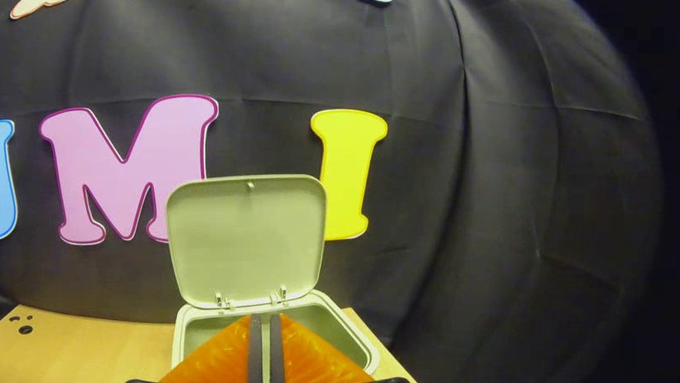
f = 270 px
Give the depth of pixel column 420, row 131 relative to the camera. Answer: 57.8 centimetres.
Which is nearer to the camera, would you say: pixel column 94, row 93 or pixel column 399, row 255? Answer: Pixel column 94, row 93.
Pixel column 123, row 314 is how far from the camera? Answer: 43.4 centimetres.
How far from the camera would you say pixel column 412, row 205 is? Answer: 62.3 centimetres.
